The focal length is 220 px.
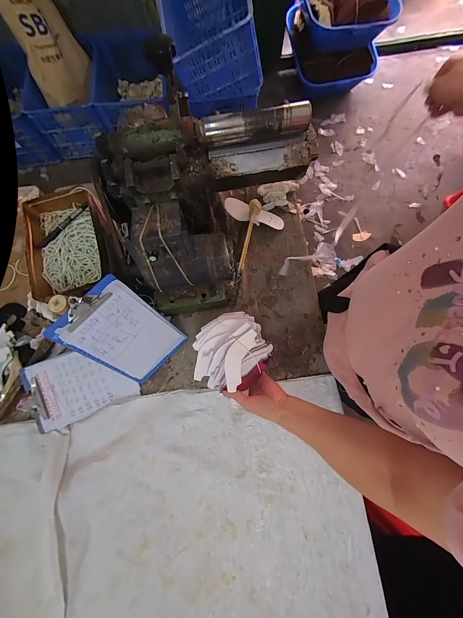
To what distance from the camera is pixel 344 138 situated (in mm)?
1506

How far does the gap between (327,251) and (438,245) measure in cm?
120.4

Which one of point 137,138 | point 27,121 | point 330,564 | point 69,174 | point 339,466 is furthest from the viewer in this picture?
point 69,174

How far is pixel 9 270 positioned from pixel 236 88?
52.64 inches

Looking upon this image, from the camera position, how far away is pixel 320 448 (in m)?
0.32

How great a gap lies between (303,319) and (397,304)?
0.29 m

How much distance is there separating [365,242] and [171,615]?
159.2 cm

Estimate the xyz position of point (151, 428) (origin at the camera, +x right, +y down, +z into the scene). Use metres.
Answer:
(-0.172, 0.257, 0.477)

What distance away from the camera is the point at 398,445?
26.6cm

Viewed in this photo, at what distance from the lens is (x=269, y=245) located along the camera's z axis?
565 mm

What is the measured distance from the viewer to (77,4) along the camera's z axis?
1217 mm

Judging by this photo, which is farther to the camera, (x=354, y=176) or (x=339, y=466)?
(x=354, y=176)

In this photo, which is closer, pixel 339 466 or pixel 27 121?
pixel 339 466

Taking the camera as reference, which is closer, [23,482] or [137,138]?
[137,138]

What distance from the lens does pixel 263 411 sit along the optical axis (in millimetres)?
395

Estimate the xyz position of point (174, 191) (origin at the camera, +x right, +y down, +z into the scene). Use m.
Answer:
(-0.092, -0.191, 0.362)

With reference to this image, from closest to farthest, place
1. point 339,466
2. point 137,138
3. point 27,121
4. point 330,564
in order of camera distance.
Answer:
point 339,466 < point 137,138 < point 330,564 < point 27,121

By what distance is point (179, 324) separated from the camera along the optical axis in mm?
537

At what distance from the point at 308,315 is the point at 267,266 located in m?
0.16

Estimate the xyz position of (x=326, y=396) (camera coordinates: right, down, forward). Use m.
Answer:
(0.206, 0.190, 0.483)

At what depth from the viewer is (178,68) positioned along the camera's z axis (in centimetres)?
103.0

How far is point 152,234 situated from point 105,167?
0.428 ft

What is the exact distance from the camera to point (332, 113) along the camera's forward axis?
1530 mm
